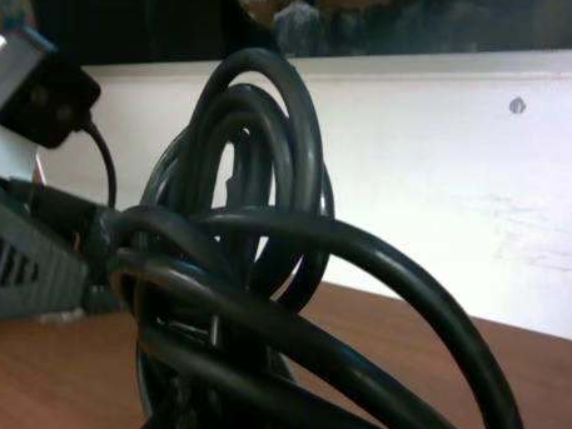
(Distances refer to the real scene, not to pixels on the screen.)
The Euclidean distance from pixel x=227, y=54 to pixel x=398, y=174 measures 37 cm.
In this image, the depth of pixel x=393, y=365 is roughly 59 cm.
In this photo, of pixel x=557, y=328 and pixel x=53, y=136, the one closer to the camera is pixel x=53, y=136.
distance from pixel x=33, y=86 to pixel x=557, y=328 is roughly 72 cm
